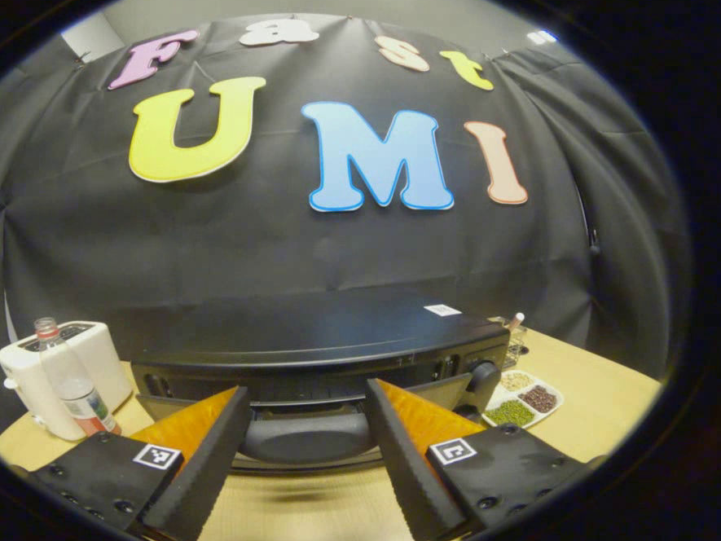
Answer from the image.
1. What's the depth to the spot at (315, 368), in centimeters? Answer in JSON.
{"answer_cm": 17.5}
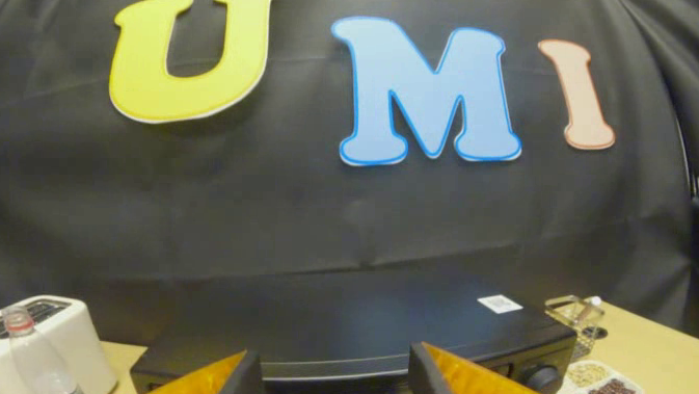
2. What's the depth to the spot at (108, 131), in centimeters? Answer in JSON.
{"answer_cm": 46.8}
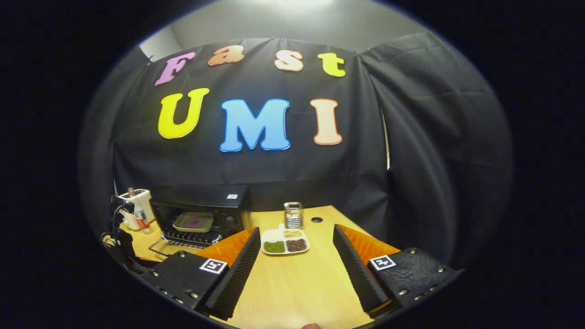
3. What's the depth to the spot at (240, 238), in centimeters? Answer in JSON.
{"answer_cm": 11.2}
